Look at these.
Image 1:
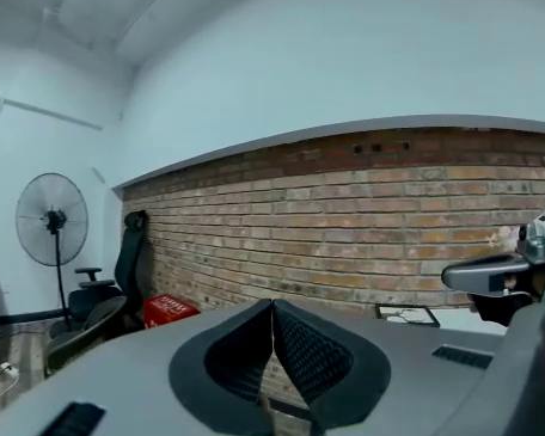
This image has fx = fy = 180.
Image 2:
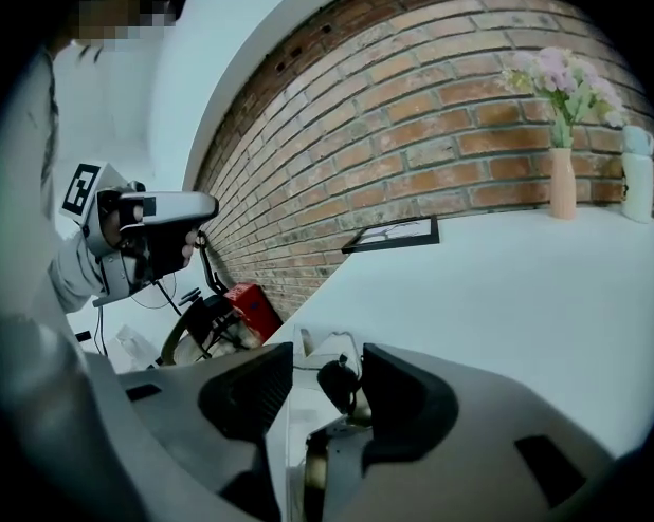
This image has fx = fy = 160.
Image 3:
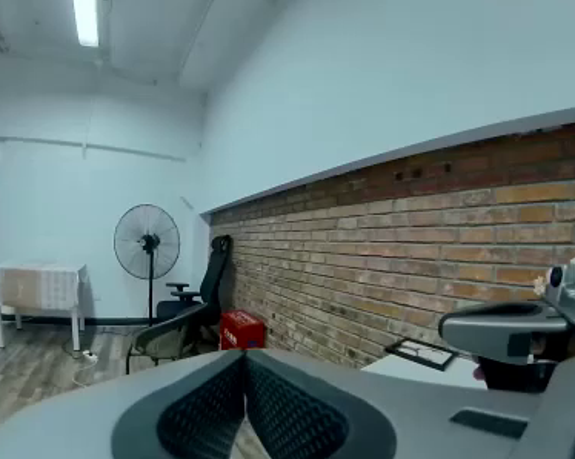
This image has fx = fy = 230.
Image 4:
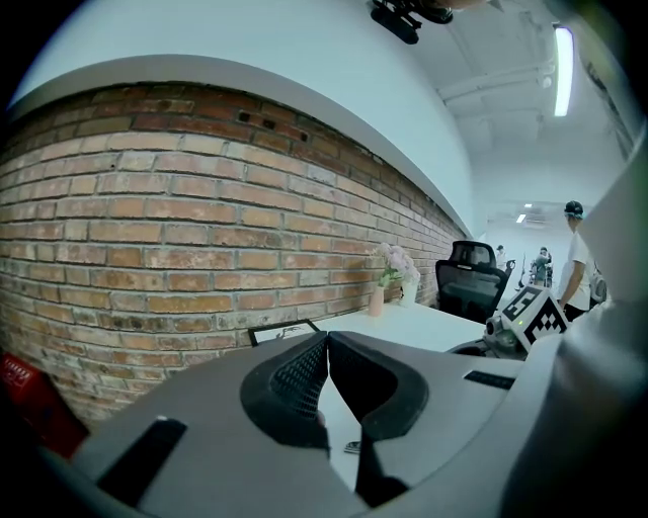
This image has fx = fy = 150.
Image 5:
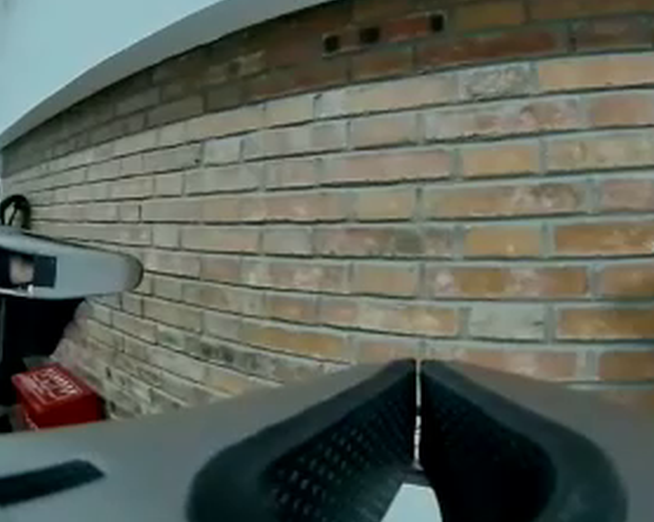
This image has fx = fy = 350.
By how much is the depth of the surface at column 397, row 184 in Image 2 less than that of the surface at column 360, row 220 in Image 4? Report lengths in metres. 0.236
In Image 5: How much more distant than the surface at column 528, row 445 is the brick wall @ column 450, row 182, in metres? 0.405
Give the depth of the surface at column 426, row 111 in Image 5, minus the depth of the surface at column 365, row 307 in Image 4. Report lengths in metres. -0.192
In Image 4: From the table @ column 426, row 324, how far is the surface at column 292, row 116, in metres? 0.894
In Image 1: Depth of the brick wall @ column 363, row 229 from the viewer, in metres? 0.645
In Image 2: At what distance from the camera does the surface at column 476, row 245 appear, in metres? 0.193
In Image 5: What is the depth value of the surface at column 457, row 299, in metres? 0.482
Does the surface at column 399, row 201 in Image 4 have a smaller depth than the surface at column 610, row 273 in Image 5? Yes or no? no
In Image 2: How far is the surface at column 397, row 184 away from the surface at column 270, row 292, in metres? 1.020
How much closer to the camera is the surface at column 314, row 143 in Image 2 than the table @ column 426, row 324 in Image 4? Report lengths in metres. 0.106
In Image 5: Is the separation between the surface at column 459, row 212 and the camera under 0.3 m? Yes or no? no
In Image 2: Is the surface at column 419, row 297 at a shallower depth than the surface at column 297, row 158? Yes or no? yes
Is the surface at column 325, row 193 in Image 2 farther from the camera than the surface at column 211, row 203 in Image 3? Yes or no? no
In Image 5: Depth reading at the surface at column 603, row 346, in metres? 0.381
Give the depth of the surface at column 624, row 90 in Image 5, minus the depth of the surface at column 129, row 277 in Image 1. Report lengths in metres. -0.788
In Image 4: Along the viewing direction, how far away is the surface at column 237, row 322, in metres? 0.374
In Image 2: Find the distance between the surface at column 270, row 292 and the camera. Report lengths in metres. 1.084
